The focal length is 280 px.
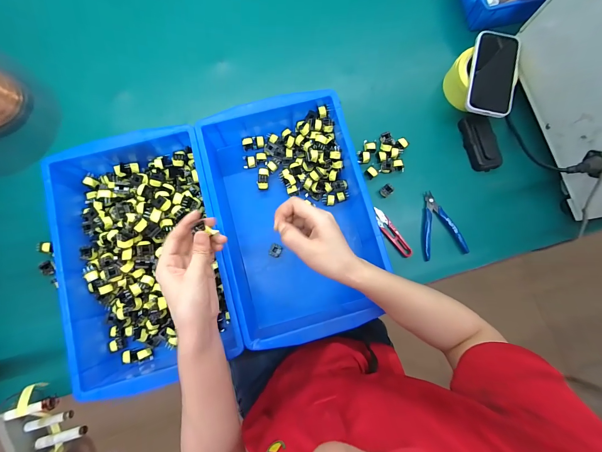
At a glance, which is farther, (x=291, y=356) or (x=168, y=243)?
(x=291, y=356)

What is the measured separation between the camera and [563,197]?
1.592 feet

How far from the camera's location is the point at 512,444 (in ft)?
0.709

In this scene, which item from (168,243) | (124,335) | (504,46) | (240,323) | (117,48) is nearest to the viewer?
(168,243)

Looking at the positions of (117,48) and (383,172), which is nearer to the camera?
(383,172)

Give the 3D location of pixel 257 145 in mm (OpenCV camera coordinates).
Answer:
(-78, -144, 507)

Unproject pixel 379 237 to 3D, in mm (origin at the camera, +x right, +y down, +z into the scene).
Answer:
(116, 17, 417)

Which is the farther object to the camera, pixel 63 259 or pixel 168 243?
pixel 63 259

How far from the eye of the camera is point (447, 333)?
35.6cm

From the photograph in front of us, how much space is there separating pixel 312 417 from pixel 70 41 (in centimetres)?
77.1

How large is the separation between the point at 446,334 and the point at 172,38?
78.4 cm

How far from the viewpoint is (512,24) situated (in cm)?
48.7

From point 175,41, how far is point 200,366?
0.679 m

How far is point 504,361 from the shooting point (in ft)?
1.048

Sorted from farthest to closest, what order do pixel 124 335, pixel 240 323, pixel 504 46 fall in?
pixel 504 46
pixel 124 335
pixel 240 323

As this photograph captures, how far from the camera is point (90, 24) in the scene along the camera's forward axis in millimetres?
563

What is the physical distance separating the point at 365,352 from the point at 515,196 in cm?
39.5

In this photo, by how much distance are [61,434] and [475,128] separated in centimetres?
81.8

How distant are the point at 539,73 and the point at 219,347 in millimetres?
654

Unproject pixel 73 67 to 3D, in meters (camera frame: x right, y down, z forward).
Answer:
(-0.443, -0.309, 0.550)

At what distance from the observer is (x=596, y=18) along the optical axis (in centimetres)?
37.1

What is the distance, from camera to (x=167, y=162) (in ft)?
1.590

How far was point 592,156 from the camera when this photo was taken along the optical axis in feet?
1.324
